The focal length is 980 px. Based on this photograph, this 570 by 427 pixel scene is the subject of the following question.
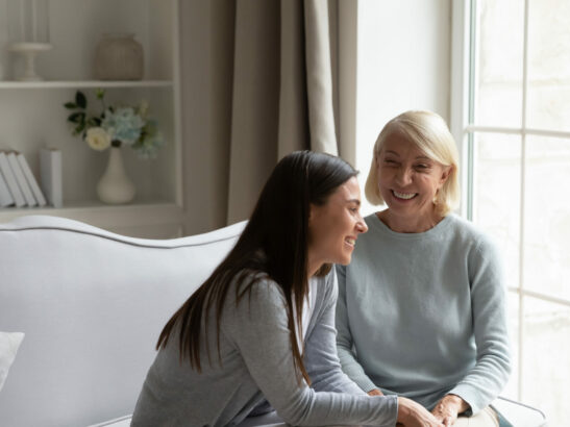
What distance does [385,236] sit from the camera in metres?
2.39

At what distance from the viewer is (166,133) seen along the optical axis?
151 inches

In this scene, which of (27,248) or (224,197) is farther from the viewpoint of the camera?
(224,197)

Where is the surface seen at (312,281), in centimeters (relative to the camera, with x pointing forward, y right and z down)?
(207, 6, 14)

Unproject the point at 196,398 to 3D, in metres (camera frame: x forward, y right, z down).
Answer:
(1.90, -0.17, 0.35)

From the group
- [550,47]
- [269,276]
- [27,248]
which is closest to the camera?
[269,276]

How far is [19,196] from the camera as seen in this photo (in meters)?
3.53

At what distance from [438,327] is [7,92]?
2.06 metres

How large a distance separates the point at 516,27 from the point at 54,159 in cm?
168

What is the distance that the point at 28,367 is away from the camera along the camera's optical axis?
7.40ft

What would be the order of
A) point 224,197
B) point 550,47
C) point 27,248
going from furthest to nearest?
point 224,197 > point 550,47 > point 27,248

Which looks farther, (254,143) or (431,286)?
(254,143)

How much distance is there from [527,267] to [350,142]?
27.5 inches

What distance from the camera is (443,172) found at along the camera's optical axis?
7.68 ft

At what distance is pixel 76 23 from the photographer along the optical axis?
12.3ft

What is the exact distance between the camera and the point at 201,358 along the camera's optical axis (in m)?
1.85

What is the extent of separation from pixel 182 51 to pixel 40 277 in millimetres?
1542

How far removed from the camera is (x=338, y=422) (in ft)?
6.22

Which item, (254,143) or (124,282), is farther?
(254,143)

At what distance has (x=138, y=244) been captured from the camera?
2.49m

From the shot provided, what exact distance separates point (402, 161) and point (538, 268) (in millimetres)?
939

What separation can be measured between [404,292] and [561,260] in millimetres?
810

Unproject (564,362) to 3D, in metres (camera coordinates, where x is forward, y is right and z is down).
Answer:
(2.99, 0.87, 0.46)
